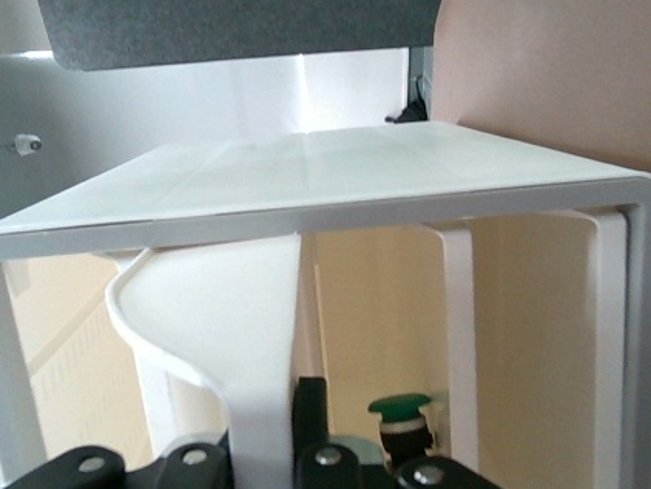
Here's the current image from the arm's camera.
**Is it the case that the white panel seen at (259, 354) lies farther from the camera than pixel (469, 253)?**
No

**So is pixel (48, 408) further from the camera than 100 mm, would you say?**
Yes

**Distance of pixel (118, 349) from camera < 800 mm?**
Yes

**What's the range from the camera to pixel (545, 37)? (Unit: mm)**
Approximately 360 mm.

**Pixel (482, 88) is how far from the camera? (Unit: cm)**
48.9 cm or so.

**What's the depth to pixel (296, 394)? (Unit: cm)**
Maybe 15.2 cm.

